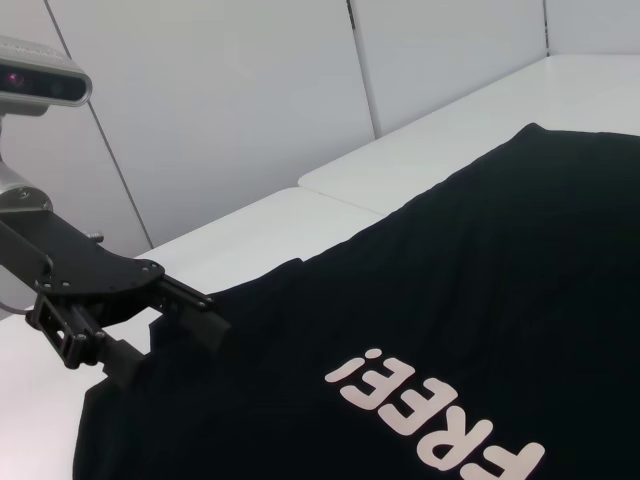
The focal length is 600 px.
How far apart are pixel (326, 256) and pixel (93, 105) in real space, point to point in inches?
13.3 inches
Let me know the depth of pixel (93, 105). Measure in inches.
28.3 inches
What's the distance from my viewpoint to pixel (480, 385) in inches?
16.3 inches
